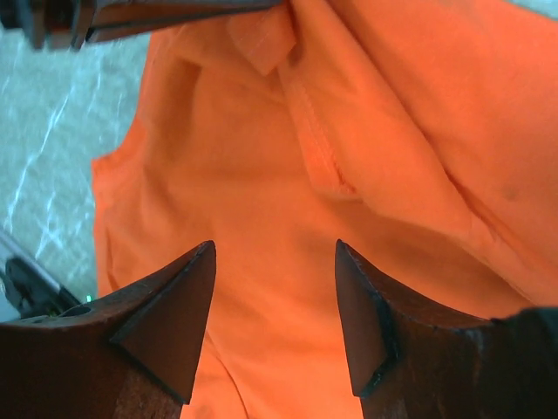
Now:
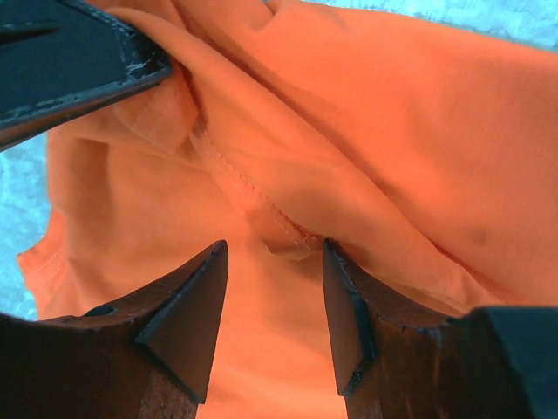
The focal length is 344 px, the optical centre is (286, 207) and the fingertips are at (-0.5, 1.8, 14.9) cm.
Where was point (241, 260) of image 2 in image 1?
[294, 190]
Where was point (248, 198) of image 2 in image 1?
[312, 136]
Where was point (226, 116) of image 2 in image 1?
[317, 55]
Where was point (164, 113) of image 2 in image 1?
[267, 35]
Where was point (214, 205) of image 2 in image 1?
[282, 137]
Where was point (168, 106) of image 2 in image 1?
[272, 30]
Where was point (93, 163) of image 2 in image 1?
[186, 83]
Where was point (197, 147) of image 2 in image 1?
[283, 79]
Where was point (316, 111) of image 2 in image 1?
[391, 64]
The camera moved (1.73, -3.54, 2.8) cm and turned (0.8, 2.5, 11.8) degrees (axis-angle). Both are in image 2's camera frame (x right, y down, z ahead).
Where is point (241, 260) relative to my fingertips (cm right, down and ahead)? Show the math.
Same point in image 1: (294, 190)
Lens distortion: small
With the camera's turn undone = (294, 190) rotated by (-0.8, -2.5, -11.8) degrees = (276, 195)
Disparity in y = 195 - 260 = -65 px
Pixels from centre = 195 - 207 = -12 px
Depth = (focal length * move down - pixels from centre * move ahead) / disparity = (344 * (-3.54) - (-12) * 2.8) / (-65) = (-1217.76 - (-33.6)) / (-65) = -1184.16 / (-65) = 18.2 cm
Right of the camera = (x - centre x) * depth / focal length = (241 - 286) * 18.2 / 344 = -2.4 cm
Down from the camera = (y - centre y) * depth / focal length = (260 - 207) * 18.2 / 344 = 2.8 cm
From the fingertips = (right, down, depth) - fingertips = (-2.4, 2.8, 18.2) - (-0.5, 1.8, 14.9) = (-1.9, 1.0, 3.3) cm
Between the fingers? no
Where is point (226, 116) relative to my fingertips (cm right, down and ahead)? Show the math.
Same point in image 1: (317, 55)
Lens distortion: small
With the camera's turn undone = (317, 55) rotated by (-0.8, -2.5, -11.8) degrees = (271, 59)
Disparity in y = 59 - 116 = -57 px
Pixels from centre = 59 - 207 = -148 px
Depth = (focal length * move down - pixels from centre * move ahead) / disparity = (344 * (-3.54) - (-148) * 2.8) / (-57) = (-1217.76 - (-414.4)) / (-57) = -803.36 / (-57) = 14.1 cm
Right of the camera = (x - centre x) * depth / focal length = (226 - 286) * 14.1 / 344 = -2.5 cm
Down from the camera = (y - centre y) * depth / focal length = (116 - 207) * 14.1 / 344 = -3.7 cm
From the fingertips = (right, down, depth) - fingertips = (-2.5, -3.7, 14.1) - (-0.5, 1.8, 14.9) = (-2.0, -5.5, -0.8) cm
Between the fingers? no
